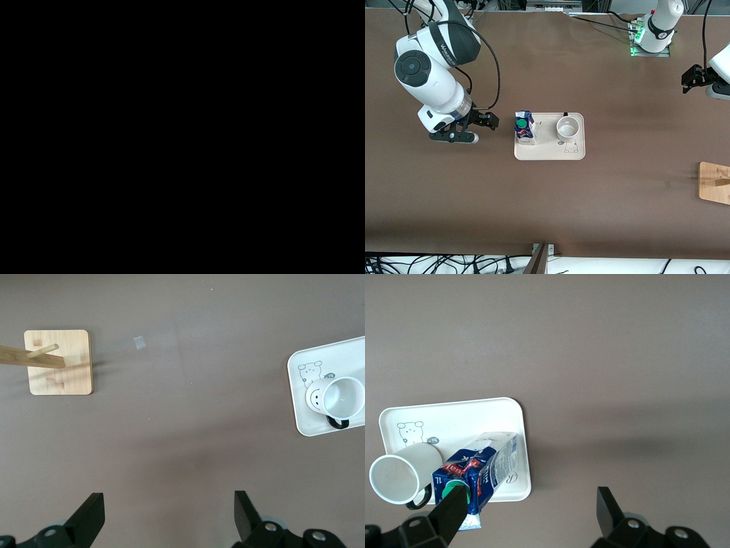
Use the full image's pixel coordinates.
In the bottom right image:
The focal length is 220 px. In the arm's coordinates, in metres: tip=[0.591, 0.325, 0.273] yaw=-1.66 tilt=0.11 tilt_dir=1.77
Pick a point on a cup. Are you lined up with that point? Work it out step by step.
Cup: pixel (400, 473)
Going straight down, the gripper lands at: (556, 421)
Offset right in the picture ≈ -0.323 m
Offset up in the picture ≈ -0.105 m
Picture right, in the arm's axes = (cos(yaw), sin(yaw)) = (cos(-1.66), sin(-1.66)) = (-0.089, -0.996)
Picture up, in the arm's axes = (-sin(yaw), cos(yaw)) = (0.996, -0.089)
Move = offset right × picture right + offset up × picture up = -0.323 × (-0.089, -0.996) + (-0.105) × (0.996, -0.089) = (-0.076, 0.331) m
Goal = tip + move = (0.591, 0.325) + (-0.076, 0.331) = (0.515, 0.656) m
Distance to move = √((-0.076)² + 0.331²) = 0.340 m
Lined up (within 0.02 m)? 0.340 ≥ 0.02, so no
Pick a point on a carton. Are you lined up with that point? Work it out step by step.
Carton: pixel (481, 471)
Going straight down, the gripper lands at: (556, 421)
Offset right in the picture ≈ -0.088 m
Offset up in the picture ≈ -0.035 m
Picture right, in the arm's axes = (cos(yaw), sin(yaw)) = (cos(-1.66), sin(-1.66)) = (-0.089, -0.996)
Picture up, in the arm's axes = (-sin(yaw), cos(yaw)) = (0.996, -0.089)
Move = offset right × picture right + offset up × picture up = -0.088 × (-0.089, -0.996) + (-0.035) × (0.996, -0.089) = (-0.027, 0.091) m
Goal = tip + move = (0.591, 0.325) + (-0.027, 0.091) = (0.564, 0.416) m
Distance to move = √((-0.027)² + 0.091²) = 0.095 m
Lined up (within 0.02 m)? 0.095 ≥ 0.02, so no
